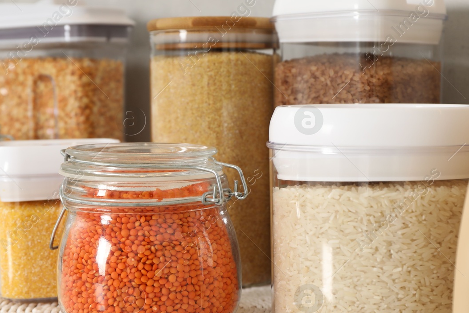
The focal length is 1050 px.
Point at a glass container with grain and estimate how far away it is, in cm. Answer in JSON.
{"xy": [220, 107], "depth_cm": 75.9}
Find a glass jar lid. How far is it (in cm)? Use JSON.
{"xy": [147, 174], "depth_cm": 64.7}
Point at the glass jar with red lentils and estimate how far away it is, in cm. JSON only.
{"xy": [148, 240], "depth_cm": 64.0}
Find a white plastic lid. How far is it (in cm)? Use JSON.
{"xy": [375, 140], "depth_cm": 60.3}
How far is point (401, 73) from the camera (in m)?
0.714
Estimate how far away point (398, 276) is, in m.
0.611
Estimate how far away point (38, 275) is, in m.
0.743
